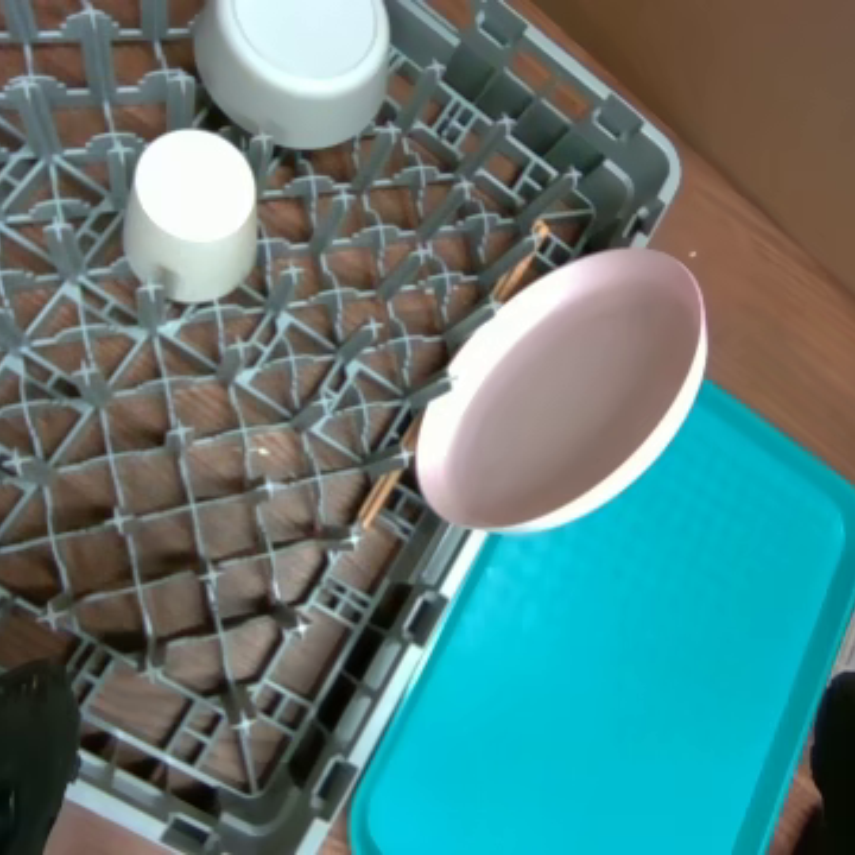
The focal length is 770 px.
(1) To crop this photo so the small white cup seen at (191, 210) stays in but the thin wooden chopstick seen at (378, 502) is cut off, which side should I trim from, right or left?
Solution: right
(2) If you guide a person sharing the camera's view toward the small white cup seen at (191, 210) by clock directions, with 12 straight ahead, is it closer to 3 o'clock or 9 o'clock?
Solution: 9 o'clock
(3) Starting from the centre of the picture, which direction leads away from the pale round bowl seen at (298, 60), right or left?
Solution: right
